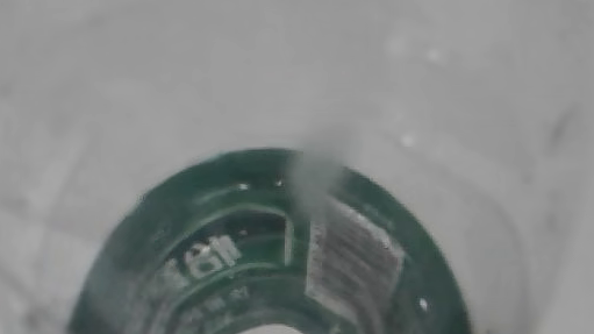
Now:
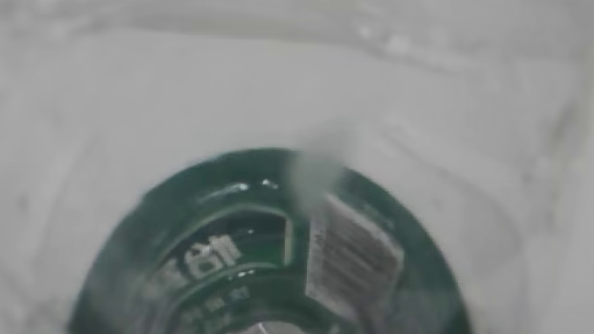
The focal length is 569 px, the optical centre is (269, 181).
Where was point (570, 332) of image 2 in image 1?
out of view
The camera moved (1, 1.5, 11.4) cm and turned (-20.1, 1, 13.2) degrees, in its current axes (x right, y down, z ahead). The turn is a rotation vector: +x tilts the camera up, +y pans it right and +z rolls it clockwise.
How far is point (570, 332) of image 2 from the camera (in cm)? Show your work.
Match in image 1: out of view, so can't triangulate
Depth by eye ≈ 18.8 cm
